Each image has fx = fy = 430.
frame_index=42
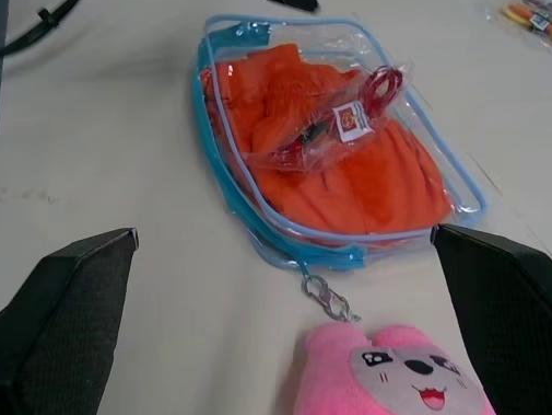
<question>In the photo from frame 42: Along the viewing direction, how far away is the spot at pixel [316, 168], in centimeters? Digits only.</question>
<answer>31</answer>
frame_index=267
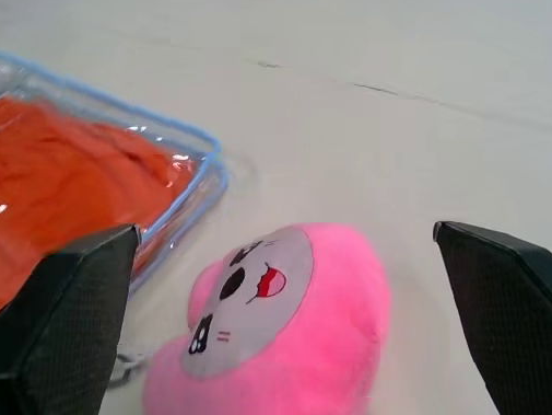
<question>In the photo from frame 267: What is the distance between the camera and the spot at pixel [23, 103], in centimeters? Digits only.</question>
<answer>30</answer>
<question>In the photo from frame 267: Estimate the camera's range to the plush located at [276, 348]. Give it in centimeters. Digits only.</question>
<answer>13</answer>
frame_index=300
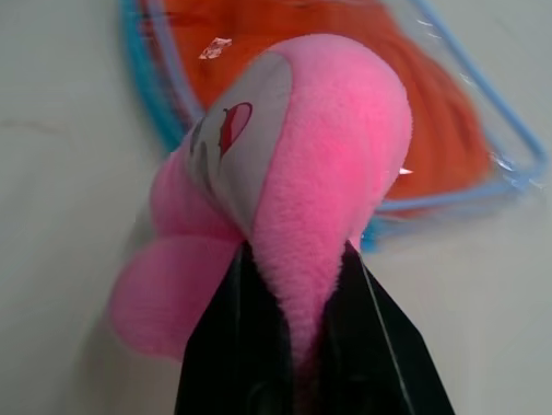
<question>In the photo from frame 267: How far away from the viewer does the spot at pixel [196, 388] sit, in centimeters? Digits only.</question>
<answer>13</answer>
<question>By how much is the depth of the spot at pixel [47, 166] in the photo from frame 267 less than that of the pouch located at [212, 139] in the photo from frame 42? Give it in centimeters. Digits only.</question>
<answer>5</answer>
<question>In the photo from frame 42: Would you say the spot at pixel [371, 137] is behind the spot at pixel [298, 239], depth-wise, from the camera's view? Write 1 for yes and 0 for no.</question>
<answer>1</answer>
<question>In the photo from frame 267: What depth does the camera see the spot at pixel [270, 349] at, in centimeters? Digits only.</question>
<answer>13</answer>
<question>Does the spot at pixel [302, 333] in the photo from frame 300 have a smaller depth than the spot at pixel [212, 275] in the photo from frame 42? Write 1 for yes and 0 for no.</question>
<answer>1</answer>
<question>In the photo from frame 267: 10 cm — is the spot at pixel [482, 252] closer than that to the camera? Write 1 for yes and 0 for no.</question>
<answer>1</answer>
